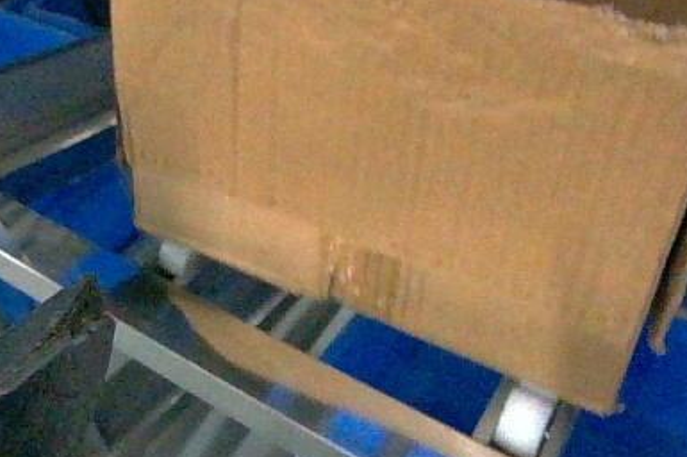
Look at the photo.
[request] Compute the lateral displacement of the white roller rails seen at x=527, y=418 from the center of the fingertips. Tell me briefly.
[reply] 8.3 cm to the right, more or less.
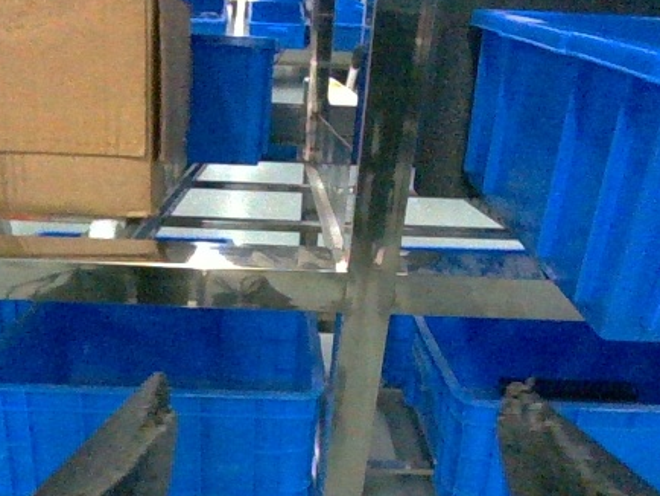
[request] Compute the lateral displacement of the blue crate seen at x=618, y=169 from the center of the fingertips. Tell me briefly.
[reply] 19.0 cm to the right, more or less.
